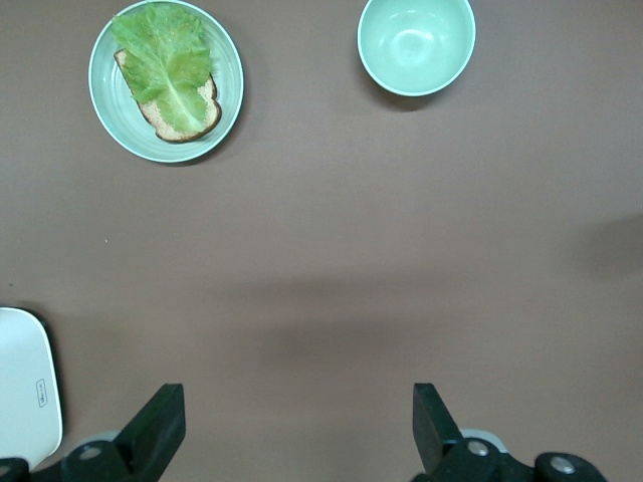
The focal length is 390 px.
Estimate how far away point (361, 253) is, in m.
0.537
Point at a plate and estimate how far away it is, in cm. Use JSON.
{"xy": [122, 117], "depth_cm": 50.9}
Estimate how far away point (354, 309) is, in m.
0.548
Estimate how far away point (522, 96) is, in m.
0.502
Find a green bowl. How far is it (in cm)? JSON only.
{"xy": [414, 42], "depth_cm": 48.7}
